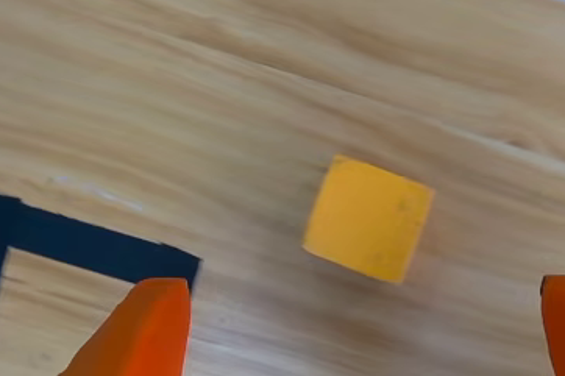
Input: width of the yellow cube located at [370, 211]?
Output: It's about 1.6in across.
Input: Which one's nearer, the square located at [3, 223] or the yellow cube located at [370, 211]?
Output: The yellow cube is closer to the camera.
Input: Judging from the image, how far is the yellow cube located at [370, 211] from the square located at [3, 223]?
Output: The distance is about 6.4in.
